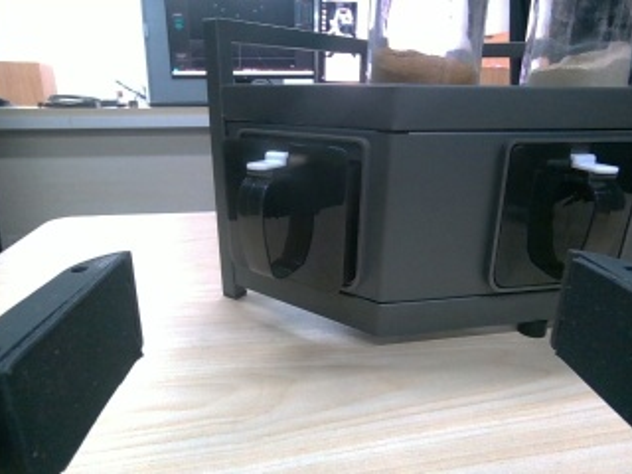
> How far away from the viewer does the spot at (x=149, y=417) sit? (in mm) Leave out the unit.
155
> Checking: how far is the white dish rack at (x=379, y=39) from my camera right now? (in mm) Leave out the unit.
no white dish rack visible
